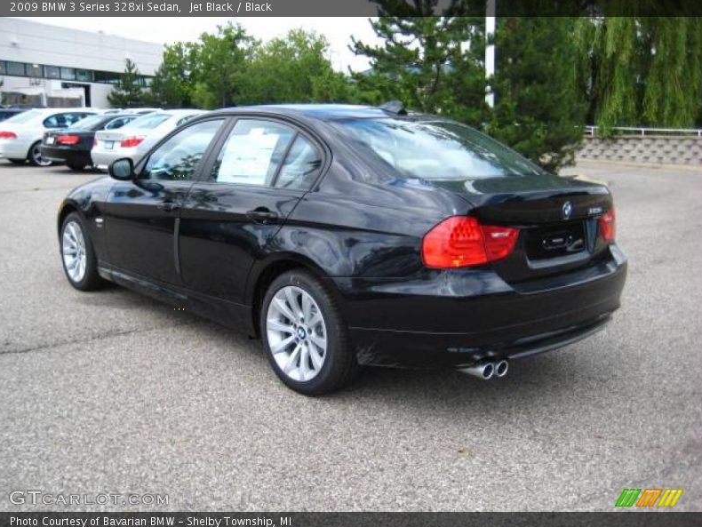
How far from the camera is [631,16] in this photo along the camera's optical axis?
2476 centimetres

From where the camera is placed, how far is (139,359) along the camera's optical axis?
476 cm

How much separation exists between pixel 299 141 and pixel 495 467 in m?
2.18

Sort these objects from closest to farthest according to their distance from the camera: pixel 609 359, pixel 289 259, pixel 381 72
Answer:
pixel 289 259 < pixel 609 359 < pixel 381 72

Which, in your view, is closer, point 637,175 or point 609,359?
point 609,359

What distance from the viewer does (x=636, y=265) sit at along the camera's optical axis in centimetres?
815

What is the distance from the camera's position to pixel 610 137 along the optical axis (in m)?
27.0

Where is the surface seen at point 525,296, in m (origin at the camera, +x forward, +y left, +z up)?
(3.72, -0.86, -0.16)

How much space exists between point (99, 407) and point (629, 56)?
25.1m

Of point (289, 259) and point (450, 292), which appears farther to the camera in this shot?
point (289, 259)

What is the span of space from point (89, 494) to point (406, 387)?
193 cm

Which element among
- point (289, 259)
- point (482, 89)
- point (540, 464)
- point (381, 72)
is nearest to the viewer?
point (540, 464)

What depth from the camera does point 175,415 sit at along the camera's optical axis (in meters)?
3.89

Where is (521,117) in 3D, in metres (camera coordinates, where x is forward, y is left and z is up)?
(13.27, -3.00, 2.57)

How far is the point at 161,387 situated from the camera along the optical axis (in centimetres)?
427

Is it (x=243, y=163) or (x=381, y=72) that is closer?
(x=243, y=163)

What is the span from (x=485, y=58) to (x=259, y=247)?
10270 mm

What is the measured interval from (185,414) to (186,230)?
1411 millimetres

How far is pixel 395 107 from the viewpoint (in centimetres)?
506

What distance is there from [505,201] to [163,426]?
6.68 ft

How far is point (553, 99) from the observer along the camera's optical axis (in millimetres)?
13396

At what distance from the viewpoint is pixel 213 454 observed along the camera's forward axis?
347 cm

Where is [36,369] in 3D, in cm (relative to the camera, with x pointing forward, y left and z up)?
(453, 189, -64)
